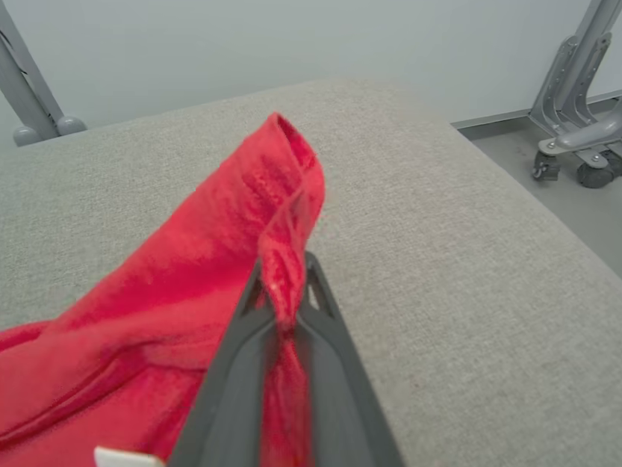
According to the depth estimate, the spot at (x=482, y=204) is 25.5 cm from the camera.
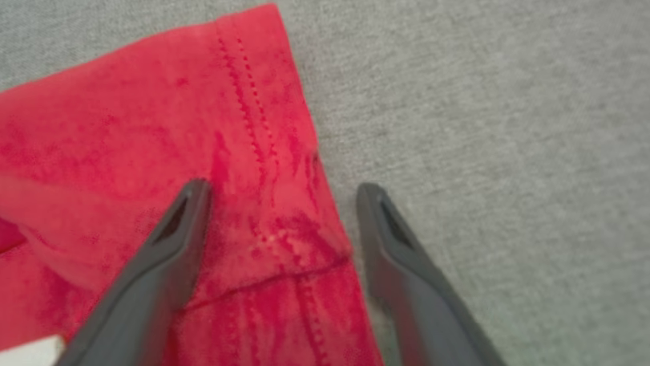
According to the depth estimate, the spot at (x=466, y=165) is 9.8 cm from the camera.
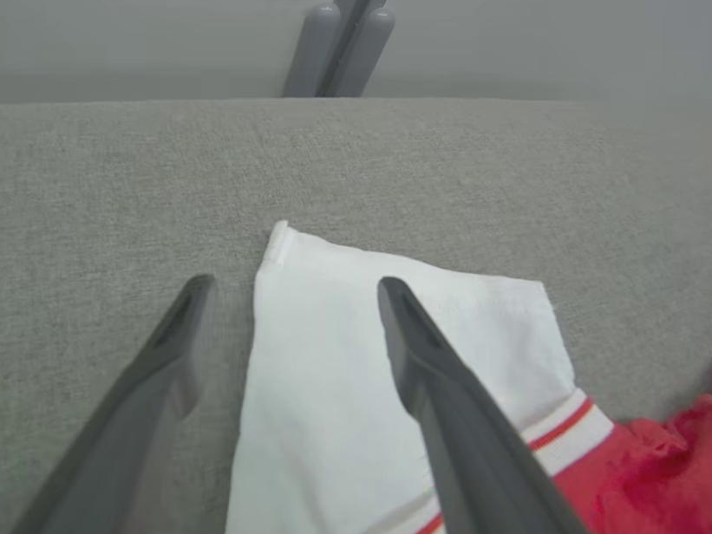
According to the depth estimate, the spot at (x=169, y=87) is 48.1 cm from the camera.
